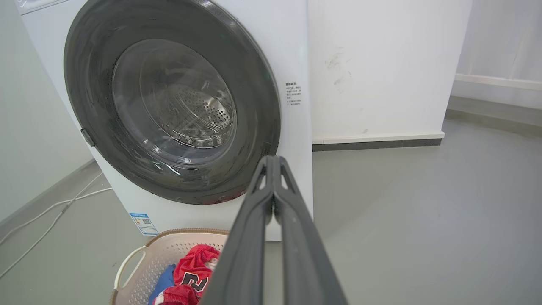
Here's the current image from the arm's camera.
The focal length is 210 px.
**Which sits closer to the camera, the spot at (92, 198) or the spot at (166, 107), in this frame?**
the spot at (166, 107)

**Find how much deeper the spot at (380, 166) is than the spot at (260, 151) in this image.**
53.4 centimetres

**distance from the spot at (99, 261) to the spot at (260, 151)?**
75.2 centimetres

**How far is the spot at (99, 261) from me, looking through this camera?**
71.8 centimetres

**Quick check: how far is the spot at (380, 166) from the spot at (166, 107)?**
92.7 centimetres

**From the camera, how far is the spot at (283, 57)?**
38.8 centimetres

**Tell me the distance from the viewpoint to the spot at (496, 279).**
50.2 centimetres

